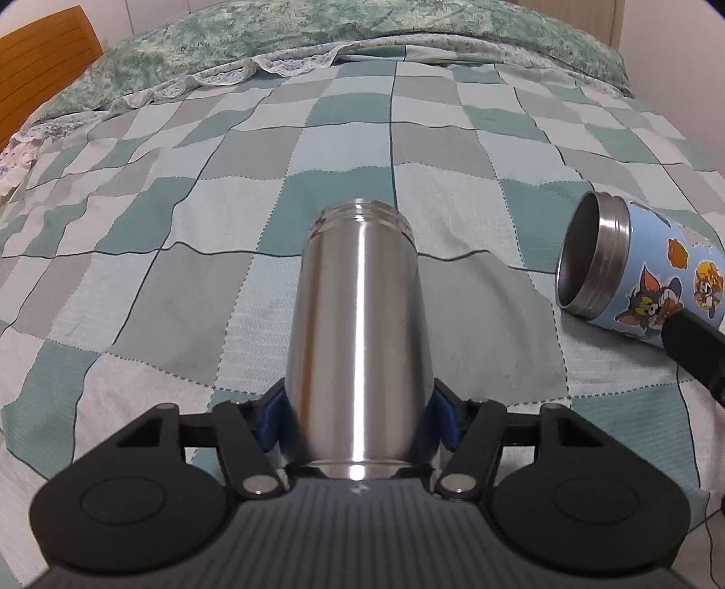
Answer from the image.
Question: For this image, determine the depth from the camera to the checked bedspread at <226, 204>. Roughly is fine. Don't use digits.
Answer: twenty-seven centimetres

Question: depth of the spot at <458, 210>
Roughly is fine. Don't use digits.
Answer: twenty-five centimetres

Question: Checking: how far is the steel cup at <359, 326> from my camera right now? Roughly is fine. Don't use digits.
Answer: twelve centimetres

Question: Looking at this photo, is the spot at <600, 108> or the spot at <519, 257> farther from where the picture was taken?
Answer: the spot at <600, 108>

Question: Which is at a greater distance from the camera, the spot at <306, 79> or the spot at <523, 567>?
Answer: the spot at <306, 79>

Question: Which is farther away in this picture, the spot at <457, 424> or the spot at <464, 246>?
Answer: the spot at <464, 246>

